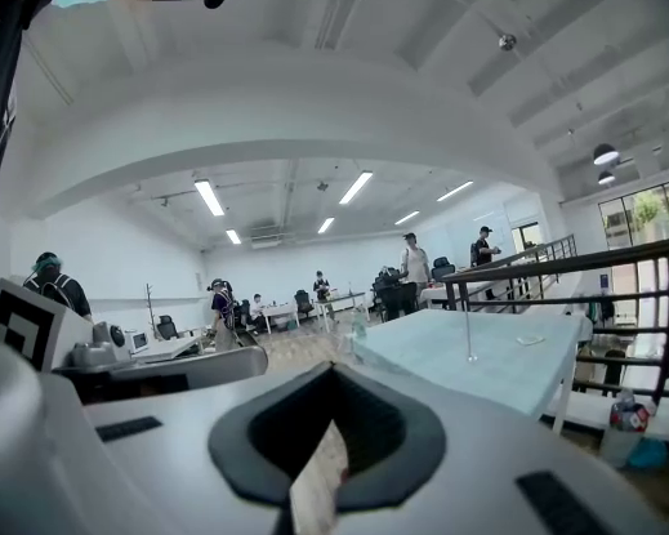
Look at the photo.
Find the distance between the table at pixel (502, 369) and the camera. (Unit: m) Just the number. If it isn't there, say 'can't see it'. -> 0.46
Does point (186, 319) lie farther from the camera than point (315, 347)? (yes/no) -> Yes.
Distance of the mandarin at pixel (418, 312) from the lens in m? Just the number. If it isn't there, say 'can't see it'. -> can't see it
